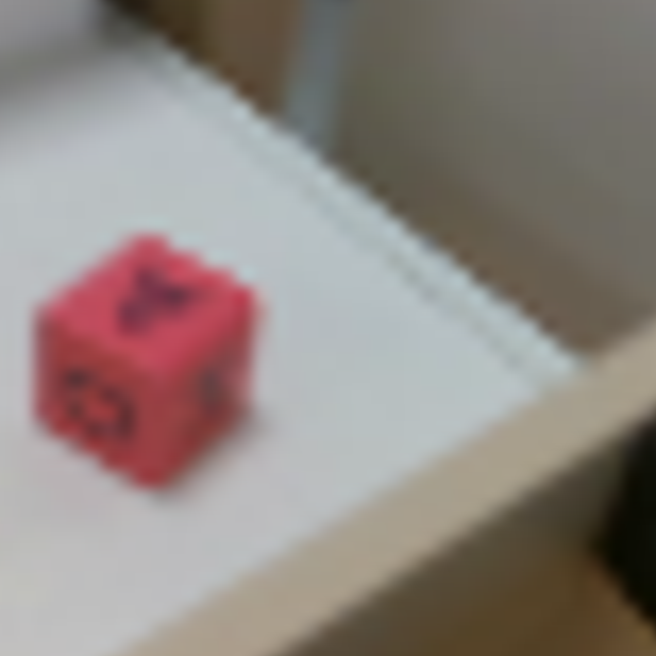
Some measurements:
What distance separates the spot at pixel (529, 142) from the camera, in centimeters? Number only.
56.8

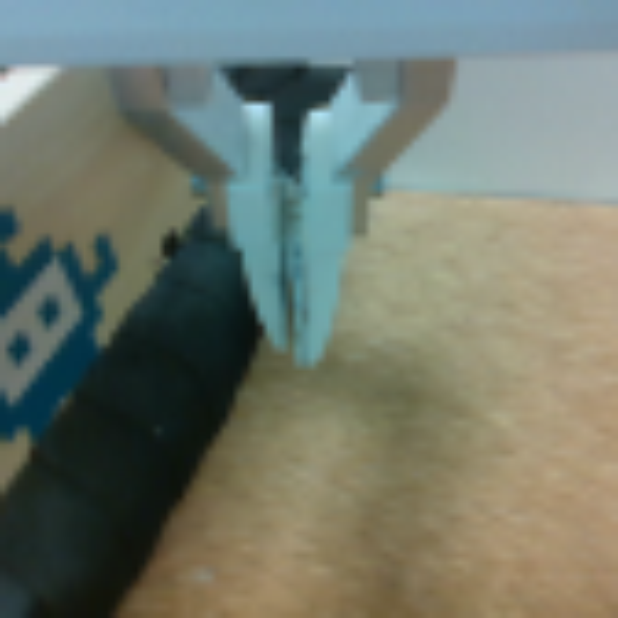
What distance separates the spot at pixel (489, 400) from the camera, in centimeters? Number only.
34.5

